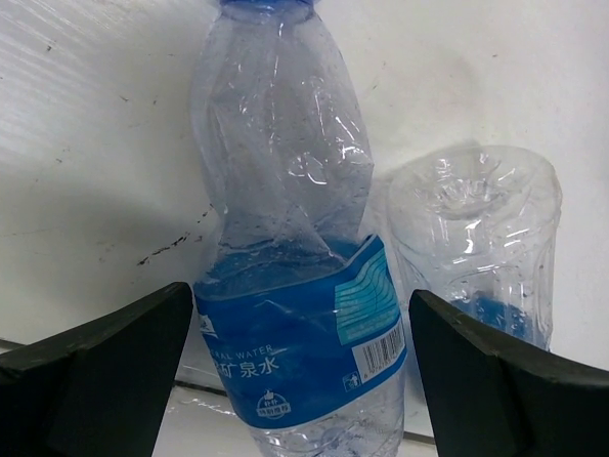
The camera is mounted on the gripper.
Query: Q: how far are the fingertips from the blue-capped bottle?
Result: ~12 mm.
